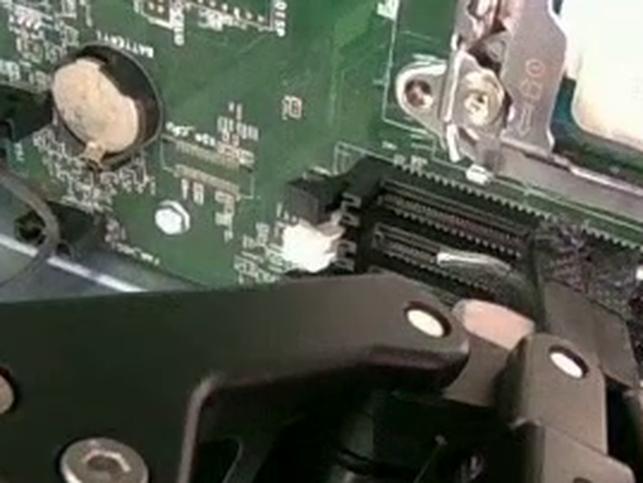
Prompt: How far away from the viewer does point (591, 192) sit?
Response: Point (591, 192) sits about 0.166 metres away.

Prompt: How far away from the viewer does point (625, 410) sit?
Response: Point (625, 410) sits about 0.118 metres away.

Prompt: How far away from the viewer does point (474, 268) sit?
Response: Point (474, 268) sits about 0.181 metres away.

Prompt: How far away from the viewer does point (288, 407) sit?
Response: Point (288, 407) sits about 0.097 metres away.

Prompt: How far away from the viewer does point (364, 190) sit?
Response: Point (364, 190) sits about 0.178 metres away.

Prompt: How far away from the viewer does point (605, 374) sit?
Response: Point (605, 374) sits about 0.123 metres away.

